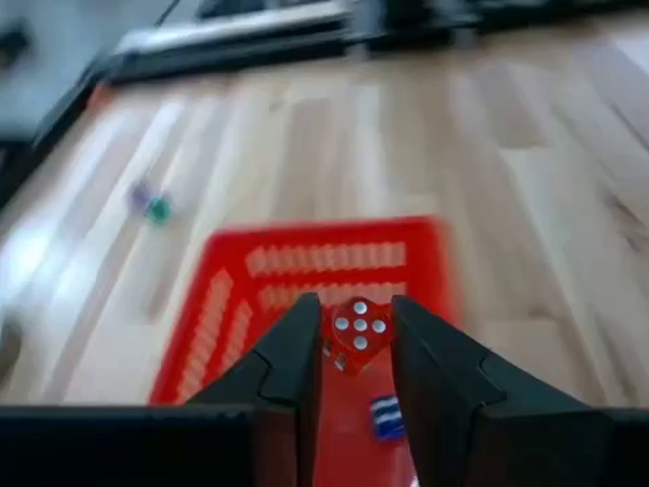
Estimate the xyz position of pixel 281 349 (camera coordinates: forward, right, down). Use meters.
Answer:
(0.077, -0.008, 0.019)

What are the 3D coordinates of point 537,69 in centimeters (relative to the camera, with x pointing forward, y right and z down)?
(40.6, 19.6, -16.0)

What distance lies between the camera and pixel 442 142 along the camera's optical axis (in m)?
0.35

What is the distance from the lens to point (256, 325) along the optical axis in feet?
0.78

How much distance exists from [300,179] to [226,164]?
0.08 meters

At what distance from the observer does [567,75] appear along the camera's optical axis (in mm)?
389

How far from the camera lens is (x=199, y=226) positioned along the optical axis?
32.2cm

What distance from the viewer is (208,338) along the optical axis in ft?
0.67

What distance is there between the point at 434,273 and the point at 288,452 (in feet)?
0.50

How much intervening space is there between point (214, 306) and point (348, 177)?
0.16m

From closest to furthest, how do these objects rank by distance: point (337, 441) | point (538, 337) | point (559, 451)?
point (559, 451), point (337, 441), point (538, 337)

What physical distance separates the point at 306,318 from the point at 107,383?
0.646ft

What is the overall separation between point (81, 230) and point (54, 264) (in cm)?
3.6

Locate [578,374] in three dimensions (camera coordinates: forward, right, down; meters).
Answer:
(0.200, 0.115, 0.059)

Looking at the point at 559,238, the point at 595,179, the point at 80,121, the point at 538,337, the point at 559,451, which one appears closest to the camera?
the point at 559,451

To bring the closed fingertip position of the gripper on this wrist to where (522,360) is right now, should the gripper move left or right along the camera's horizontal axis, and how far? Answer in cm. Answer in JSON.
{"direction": "right", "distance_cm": 8.6}

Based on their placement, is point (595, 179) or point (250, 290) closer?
point (250, 290)

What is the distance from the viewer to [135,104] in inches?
19.77

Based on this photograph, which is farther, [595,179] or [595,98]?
[595,98]

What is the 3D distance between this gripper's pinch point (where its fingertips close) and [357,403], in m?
0.10

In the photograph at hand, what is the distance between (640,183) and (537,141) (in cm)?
7.4

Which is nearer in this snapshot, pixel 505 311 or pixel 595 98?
pixel 505 311

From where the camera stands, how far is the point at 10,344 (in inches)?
10.40

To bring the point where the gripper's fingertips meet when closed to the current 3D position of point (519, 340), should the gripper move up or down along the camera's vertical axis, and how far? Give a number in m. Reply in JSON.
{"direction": "down", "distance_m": 0.028}

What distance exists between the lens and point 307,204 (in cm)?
31.9

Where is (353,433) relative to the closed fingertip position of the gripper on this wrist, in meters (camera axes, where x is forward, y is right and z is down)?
(0.080, 0.005, 0.063)

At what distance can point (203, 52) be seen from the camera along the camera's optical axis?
53.3 centimetres
